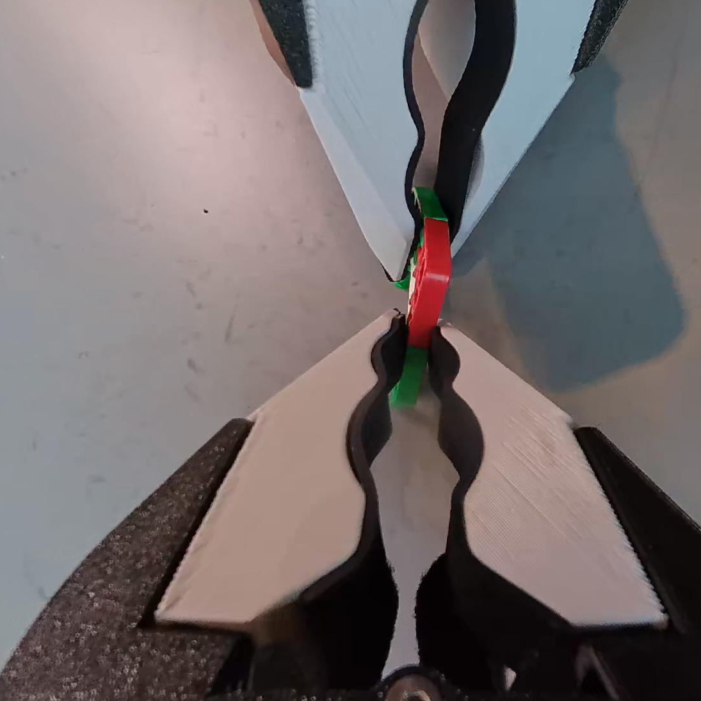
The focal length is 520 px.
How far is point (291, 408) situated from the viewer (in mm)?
102

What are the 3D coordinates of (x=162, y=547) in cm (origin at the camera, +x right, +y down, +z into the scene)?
(-2.6, 2.8, 7.6)

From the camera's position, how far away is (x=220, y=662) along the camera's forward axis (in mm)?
60

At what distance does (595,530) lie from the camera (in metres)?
0.070

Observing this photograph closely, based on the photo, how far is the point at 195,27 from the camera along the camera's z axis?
214 mm

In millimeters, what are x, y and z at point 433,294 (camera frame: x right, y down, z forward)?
(20, -13, 120)

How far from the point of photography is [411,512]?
15.9cm

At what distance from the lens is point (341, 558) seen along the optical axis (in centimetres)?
7.0

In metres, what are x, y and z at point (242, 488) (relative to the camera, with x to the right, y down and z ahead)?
(-0.016, 0.023, 0.085)

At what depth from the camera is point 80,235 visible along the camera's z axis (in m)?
0.220

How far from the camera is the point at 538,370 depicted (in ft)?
0.496

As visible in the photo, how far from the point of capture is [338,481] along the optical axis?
84 millimetres
